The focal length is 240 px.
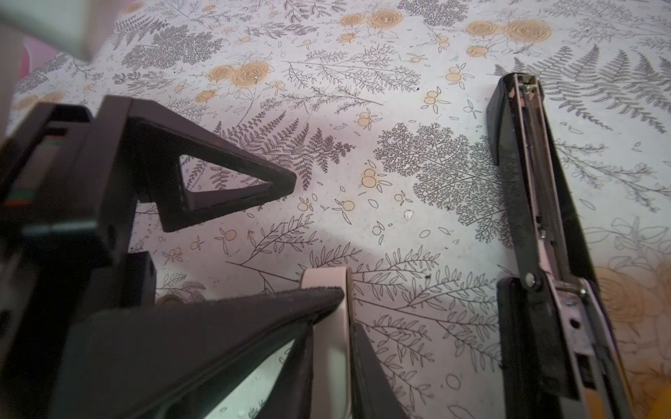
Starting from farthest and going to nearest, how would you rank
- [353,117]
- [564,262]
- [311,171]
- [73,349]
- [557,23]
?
[557,23]
[353,117]
[311,171]
[564,262]
[73,349]

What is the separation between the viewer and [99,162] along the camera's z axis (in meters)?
0.074

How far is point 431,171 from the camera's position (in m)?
0.172

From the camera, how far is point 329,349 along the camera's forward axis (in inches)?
3.71

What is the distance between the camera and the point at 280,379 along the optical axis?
0.217 ft

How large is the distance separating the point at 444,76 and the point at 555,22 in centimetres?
13.2

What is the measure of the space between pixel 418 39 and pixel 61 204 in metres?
0.302

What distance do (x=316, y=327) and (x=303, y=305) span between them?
2.4 centimetres

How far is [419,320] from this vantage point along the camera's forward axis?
128 mm

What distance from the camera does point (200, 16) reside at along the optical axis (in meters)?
0.366

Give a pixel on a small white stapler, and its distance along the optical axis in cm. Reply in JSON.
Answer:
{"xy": [329, 326], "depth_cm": 9.9}

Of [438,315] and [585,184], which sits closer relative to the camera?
[438,315]

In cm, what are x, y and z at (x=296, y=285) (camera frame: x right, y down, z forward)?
(-2.2, 4.8, 14.7)

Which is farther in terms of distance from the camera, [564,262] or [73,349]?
[564,262]

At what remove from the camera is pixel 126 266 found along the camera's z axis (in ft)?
0.328

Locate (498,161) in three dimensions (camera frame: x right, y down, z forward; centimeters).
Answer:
(11.5, -2.7, 16.2)

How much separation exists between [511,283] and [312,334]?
10.7 centimetres

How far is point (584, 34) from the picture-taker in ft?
0.720
